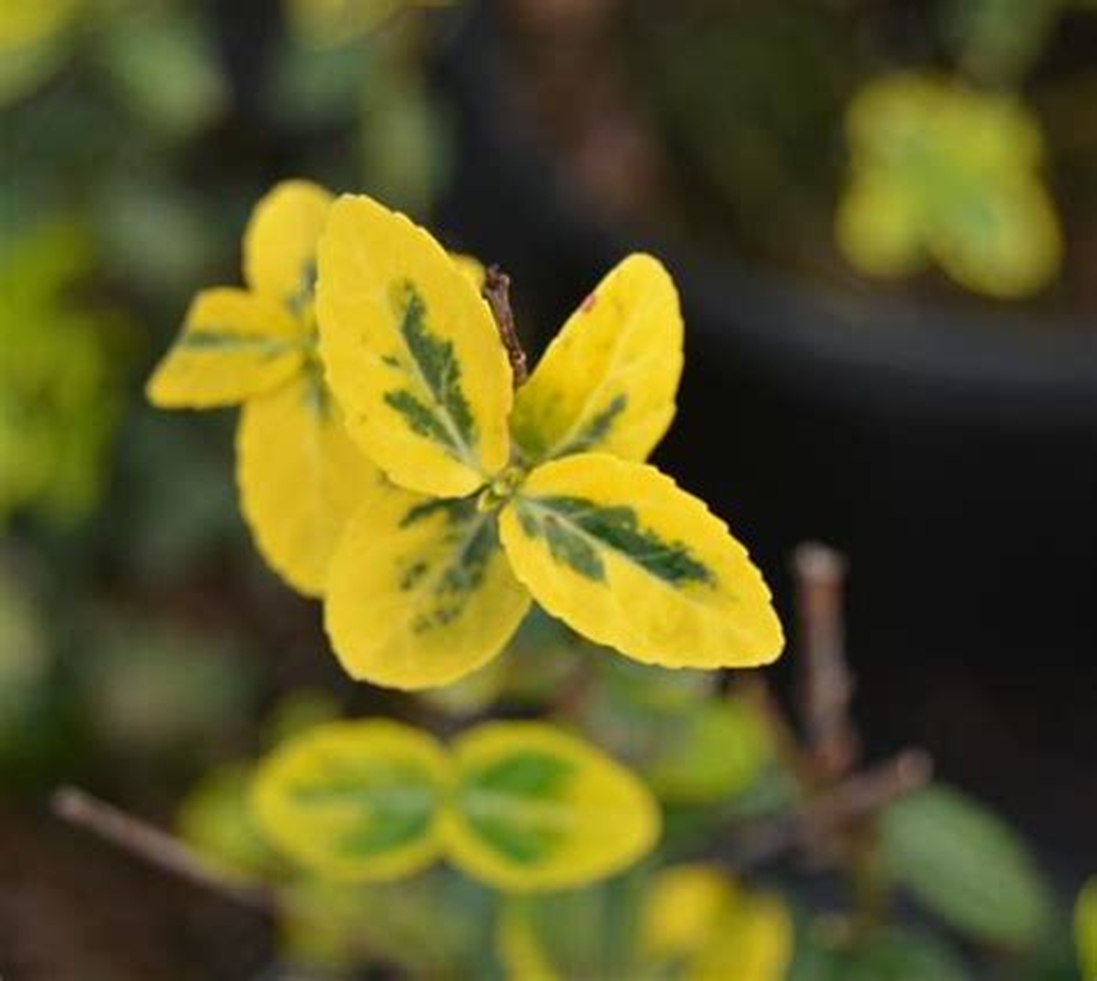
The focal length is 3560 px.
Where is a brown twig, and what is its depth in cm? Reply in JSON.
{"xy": [825, 660], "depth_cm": 36.1}
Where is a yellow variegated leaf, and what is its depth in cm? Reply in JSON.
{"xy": [410, 352], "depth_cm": 26.4}
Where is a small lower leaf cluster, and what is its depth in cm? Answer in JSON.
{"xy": [454, 804], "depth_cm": 31.8}
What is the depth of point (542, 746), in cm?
31.7
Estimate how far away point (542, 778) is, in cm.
31.7
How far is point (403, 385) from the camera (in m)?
0.27
